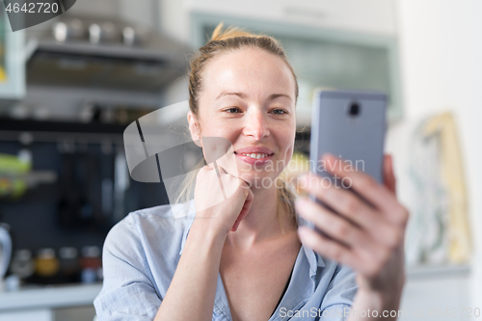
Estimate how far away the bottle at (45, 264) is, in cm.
142.9
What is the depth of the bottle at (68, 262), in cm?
147.6
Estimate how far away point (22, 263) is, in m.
1.383
